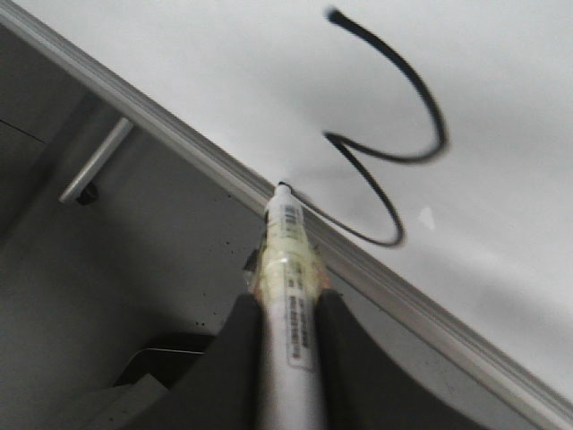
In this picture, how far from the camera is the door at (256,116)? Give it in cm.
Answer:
No door in this image
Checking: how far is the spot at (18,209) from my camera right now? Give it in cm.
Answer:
113.7 cm
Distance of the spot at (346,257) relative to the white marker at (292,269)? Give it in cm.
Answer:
6.9 cm
